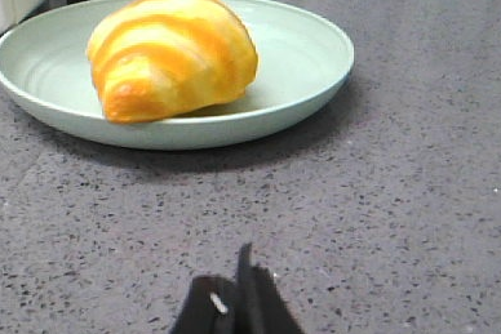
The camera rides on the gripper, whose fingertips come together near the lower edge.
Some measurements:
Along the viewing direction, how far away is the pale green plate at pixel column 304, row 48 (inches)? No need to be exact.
In camera coordinates, the pale green plate has a depth of 15 inches.
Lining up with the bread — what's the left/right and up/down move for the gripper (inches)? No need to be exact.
The end effector points straight at the bread after shifting 1 inch to the left and 1 inch up.
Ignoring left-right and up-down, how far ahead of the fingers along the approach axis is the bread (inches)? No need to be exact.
Moving straight along its axis, the tool tip reaches the level of the bread after 7 inches.
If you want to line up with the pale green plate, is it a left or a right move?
To grasp the pale green plate, the jaws have to slide right.
